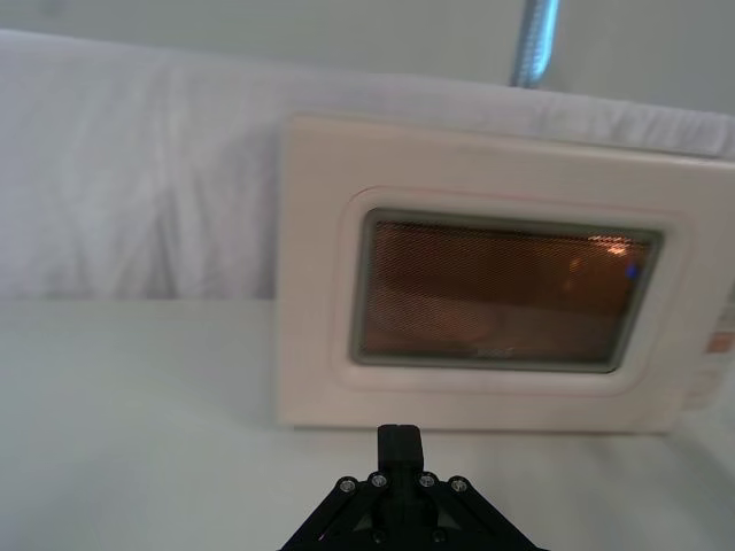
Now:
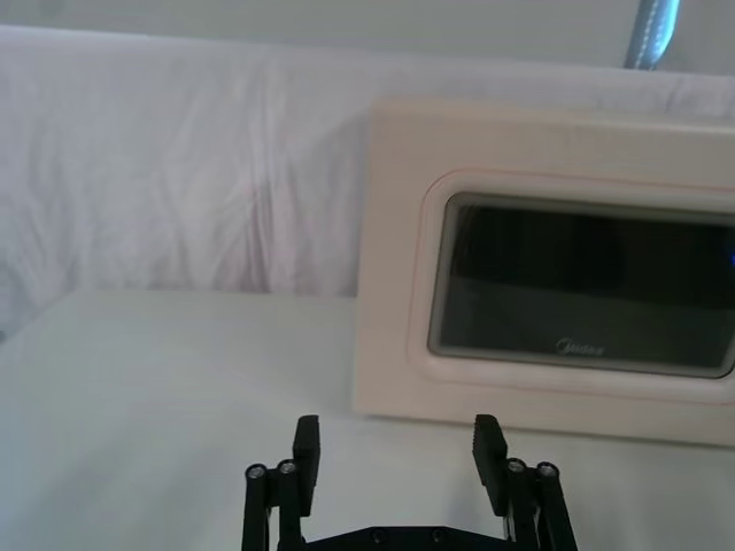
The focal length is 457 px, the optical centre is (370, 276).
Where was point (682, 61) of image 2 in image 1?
[558, 79]
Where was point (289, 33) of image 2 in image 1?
[193, 36]
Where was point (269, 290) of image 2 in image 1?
[178, 296]
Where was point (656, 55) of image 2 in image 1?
[536, 74]
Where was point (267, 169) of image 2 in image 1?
[170, 174]
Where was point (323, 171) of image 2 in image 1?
[229, 177]
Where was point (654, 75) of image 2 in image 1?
[534, 93]
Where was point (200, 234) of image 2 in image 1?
[100, 241]
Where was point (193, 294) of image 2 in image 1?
[94, 303]
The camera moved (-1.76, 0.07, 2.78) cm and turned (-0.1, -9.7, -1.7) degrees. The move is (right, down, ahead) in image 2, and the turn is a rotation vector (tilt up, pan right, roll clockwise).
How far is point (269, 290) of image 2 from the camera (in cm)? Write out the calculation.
Same point in image 1: (178, 296)
Lens distortion: small
Without the rotation = (178, 296) rotated by (0.1, 9.7, 1.7) degrees = (263, 290)
Shift in x = 263 − 269 = -6 px, too small to triangulate
Depth by eye ≈ 66.2 cm
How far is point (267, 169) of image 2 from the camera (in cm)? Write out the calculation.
Same point in image 1: (170, 174)
Lens distortion: small
Without the rotation = (170, 174) rotated by (0.1, 9.7, 1.7) degrees = (259, 174)
Shift in x = 259 − 267 = -8 px, too small to triangulate
Depth by eye ≈ 59.4 cm
